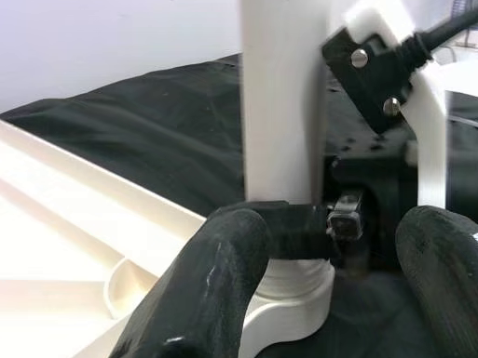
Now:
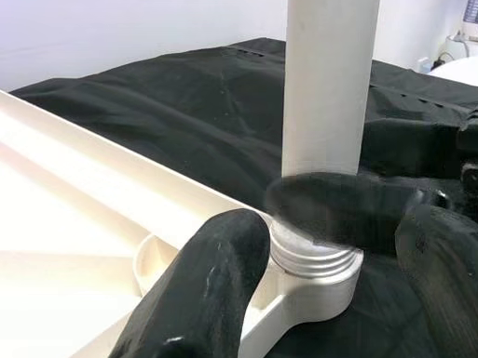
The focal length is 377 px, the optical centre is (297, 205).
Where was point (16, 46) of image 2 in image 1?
[5, 69]
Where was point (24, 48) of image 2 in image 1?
[13, 71]
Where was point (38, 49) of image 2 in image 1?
[27, 72]
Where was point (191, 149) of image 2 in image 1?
[177, 164]
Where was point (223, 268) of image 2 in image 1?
on the gripper
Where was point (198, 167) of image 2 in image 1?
[184, 182]
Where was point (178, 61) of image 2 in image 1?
[165, 78]
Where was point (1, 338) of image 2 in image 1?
out of view
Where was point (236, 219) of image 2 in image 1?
on the gripper
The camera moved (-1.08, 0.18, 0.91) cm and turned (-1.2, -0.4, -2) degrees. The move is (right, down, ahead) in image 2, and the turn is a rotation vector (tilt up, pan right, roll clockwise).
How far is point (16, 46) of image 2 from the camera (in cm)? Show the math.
In image 1: (5, 69)
Lens distortion: small
Without the rotation = (5, 69) rotated by (1.2, 0.4, 2) degrees = (12, 51)
Disparity in y = 51 - 46 = 5 px, too small to triangulate
Depth ≈ 41.8 cm
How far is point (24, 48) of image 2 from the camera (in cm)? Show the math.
In image 1: (13, 71)
Lens distortion: small
Without the rotation = (13, 71) rotated by (1.2, 0.4, 2) degrees = (20, 53)
Disparity in y = 53 - 48 = 5 px, too small to triangulate
Depth ≈ 42.5 cm
